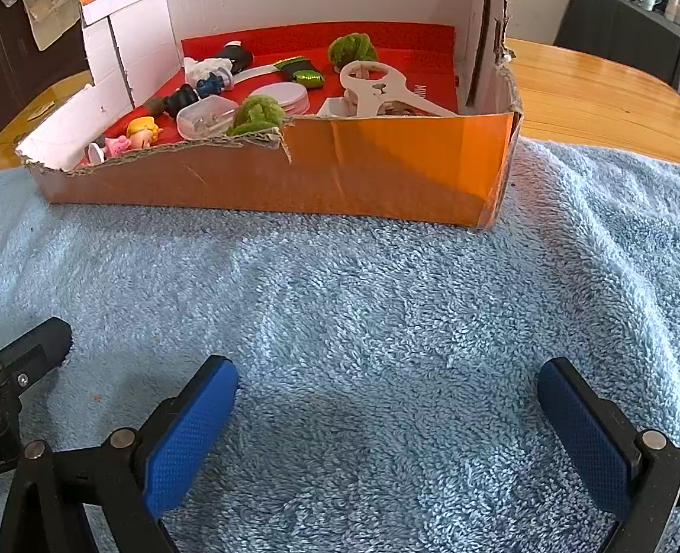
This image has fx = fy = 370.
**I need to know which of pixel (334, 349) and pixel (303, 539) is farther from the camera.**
Pixel (334, 349)

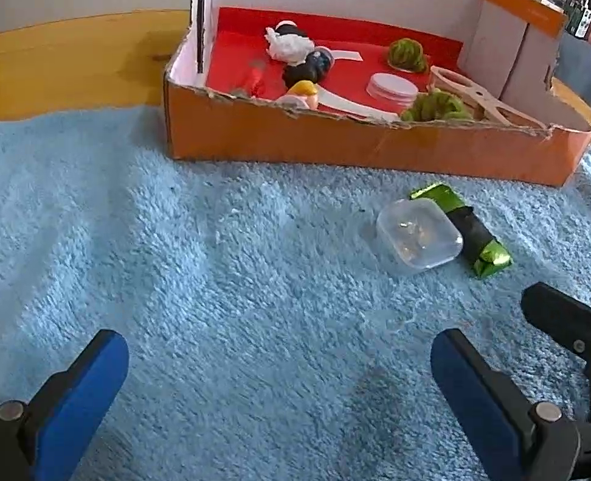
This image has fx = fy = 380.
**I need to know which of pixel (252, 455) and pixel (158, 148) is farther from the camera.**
Pixel (158, 148)

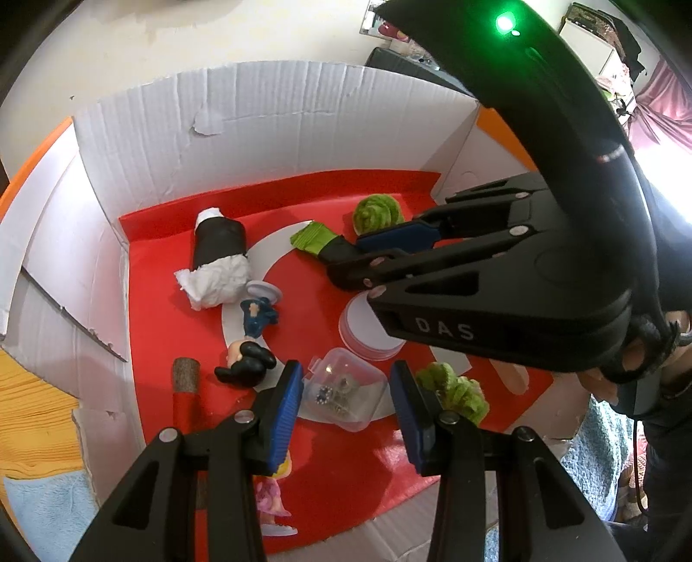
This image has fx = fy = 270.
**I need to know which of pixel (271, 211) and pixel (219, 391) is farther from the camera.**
Pixel (271, 211)

